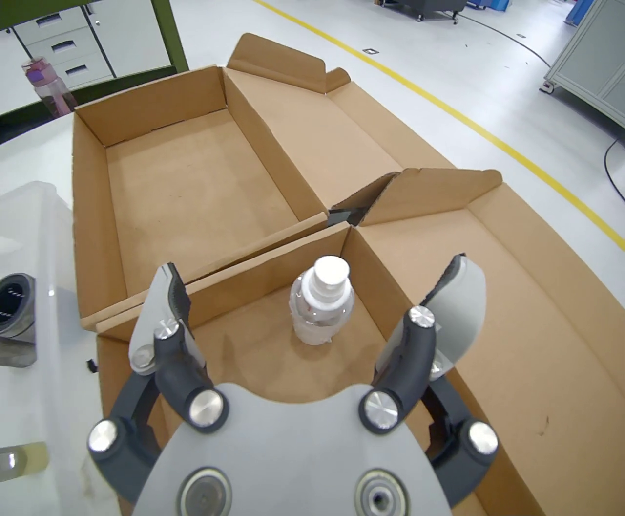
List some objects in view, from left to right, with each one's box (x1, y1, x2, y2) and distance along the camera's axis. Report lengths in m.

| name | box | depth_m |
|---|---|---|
| gray metal cabinet | [13, 0, 170, 89] | 1.252 |
| brown cardboard box | [73, 34, 451, 329] | 0.319 |
| brown cardboard box | [97, 169, 625, 516] | 0.173 |
| clear plastic bottle | [289, 256, 354, 345] | 0.116 |

